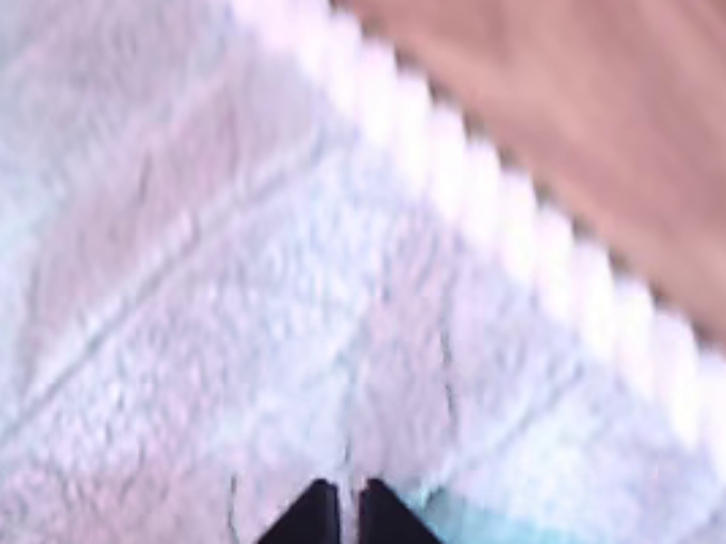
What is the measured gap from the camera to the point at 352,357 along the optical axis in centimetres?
14.4

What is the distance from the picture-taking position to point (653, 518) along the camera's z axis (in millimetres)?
134

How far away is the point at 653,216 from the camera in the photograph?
14.3 cm

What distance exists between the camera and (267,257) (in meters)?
0.149

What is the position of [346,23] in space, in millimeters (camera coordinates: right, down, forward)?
(-2, -31, 155)

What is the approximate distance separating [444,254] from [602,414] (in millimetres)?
26

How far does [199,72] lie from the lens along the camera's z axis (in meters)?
0.156

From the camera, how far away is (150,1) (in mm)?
160

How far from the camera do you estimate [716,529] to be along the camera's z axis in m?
0.132

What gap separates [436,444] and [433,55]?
48mm

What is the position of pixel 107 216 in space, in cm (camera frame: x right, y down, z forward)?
(-3.2, -0.7, 15.4)

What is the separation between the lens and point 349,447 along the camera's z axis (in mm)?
143

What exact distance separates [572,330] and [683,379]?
0.013 metres

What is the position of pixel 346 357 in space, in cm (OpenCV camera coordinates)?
(-0.2, 1.0, 14.4)

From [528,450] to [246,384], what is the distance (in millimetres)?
34

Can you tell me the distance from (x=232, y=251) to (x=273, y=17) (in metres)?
0.031

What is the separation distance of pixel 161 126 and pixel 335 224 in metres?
0.027

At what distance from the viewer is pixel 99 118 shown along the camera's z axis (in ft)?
0.515
